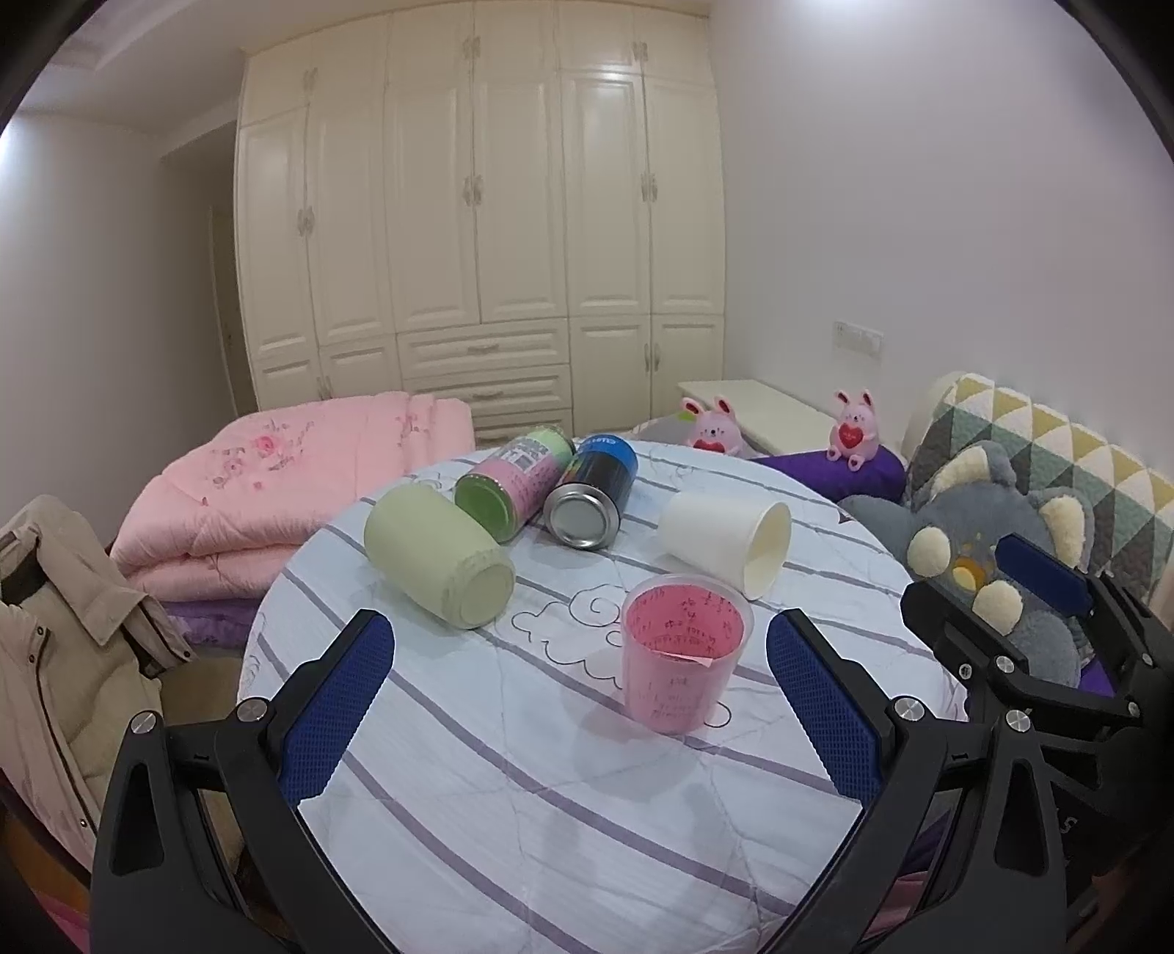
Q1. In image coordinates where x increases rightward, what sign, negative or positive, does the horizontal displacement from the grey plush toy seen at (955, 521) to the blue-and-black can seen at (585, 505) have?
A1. negative

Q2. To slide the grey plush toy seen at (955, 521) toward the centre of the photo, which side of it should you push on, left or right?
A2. right

